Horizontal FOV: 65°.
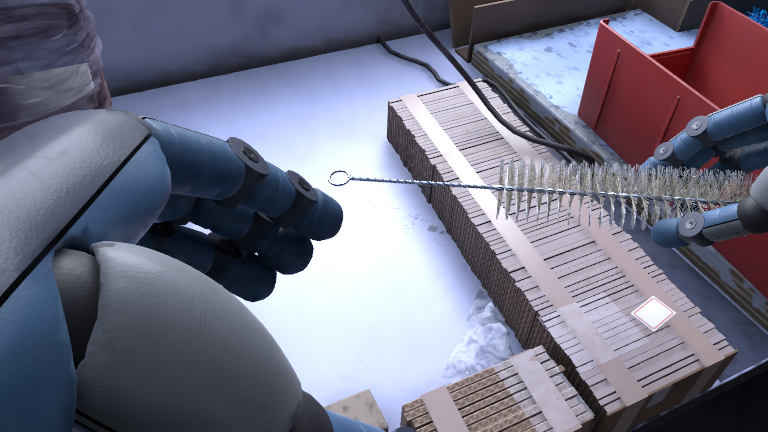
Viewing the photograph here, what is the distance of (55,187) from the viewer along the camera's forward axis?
0.268ft

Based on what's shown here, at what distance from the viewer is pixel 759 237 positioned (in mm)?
469

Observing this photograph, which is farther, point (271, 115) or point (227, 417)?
point (271, 115)

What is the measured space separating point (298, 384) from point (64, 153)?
49 mm

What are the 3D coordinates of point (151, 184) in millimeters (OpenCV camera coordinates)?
(-39, -5, 100)

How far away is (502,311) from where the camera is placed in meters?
0.495

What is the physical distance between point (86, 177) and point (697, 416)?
1423 mm

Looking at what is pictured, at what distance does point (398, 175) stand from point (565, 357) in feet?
0.900

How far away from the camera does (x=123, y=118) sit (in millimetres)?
109

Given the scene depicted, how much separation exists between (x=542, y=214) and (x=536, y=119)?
214 millimetres

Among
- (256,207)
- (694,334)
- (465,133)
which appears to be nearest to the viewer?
(256,207)

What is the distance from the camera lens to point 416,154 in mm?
594

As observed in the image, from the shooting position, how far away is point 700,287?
0.525m

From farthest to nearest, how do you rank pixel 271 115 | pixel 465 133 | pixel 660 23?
pixel 660 23 → pixel 271 115 → pixel 465 133

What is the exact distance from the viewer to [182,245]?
0.164 metres

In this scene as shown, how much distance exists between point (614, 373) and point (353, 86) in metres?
0.475

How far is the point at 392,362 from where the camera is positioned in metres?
0.463

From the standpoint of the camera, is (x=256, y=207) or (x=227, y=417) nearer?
(x=227, y=417)

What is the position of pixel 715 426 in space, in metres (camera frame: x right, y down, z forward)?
(0.683, 0.433, 1.239)

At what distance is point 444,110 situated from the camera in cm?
62.6

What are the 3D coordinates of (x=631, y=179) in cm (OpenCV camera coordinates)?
(14.2, -2.1, 34.6)

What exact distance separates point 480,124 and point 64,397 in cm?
56.9

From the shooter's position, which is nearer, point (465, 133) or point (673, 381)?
point (673, 381)
